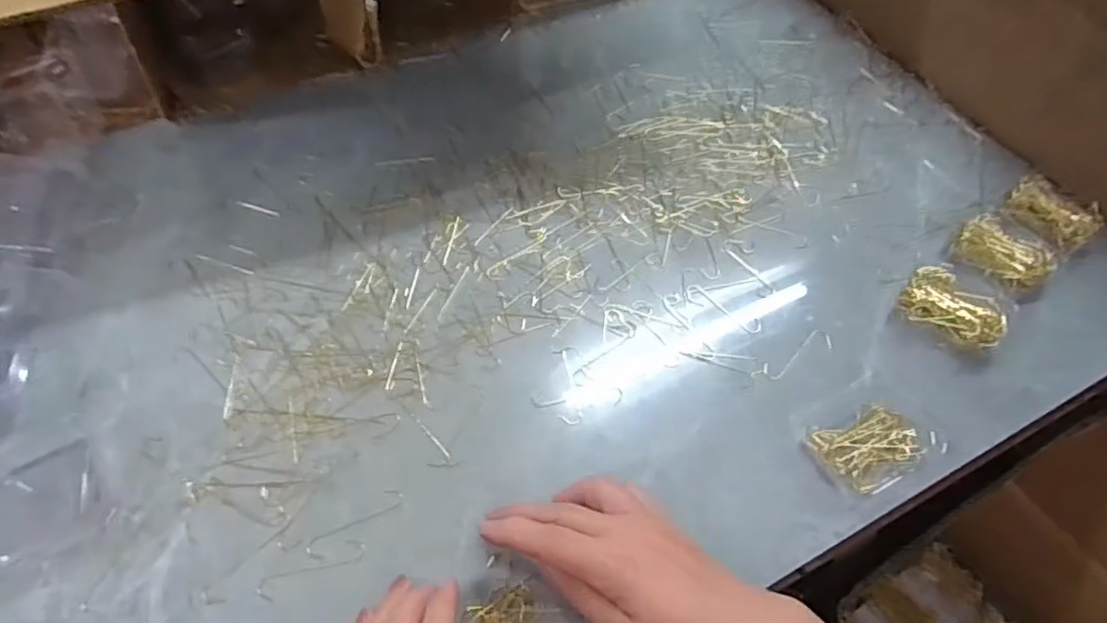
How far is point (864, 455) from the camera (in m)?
0.417
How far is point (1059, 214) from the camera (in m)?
0.521
